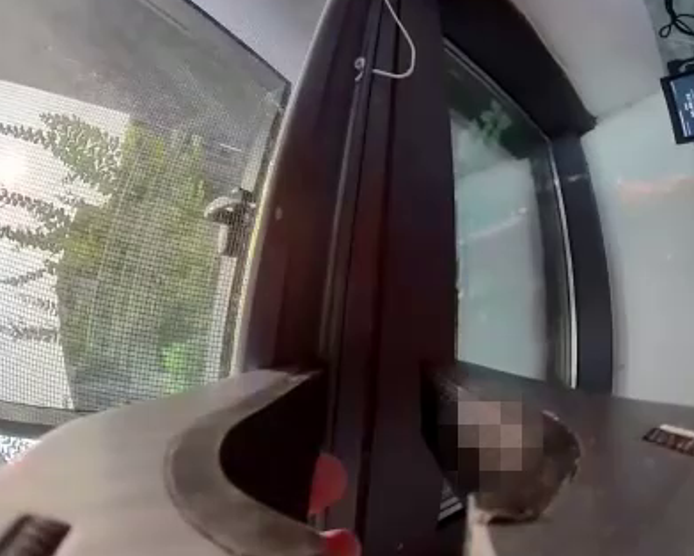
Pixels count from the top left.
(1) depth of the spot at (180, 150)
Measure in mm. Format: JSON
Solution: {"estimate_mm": 382}
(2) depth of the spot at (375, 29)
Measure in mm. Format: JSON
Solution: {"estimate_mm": 122}
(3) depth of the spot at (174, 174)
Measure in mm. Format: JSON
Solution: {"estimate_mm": 380}
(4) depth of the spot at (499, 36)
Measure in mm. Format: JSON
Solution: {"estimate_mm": 316}
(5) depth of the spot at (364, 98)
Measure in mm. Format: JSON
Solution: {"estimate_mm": 117}
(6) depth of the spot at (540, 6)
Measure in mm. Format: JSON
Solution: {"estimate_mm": 244}
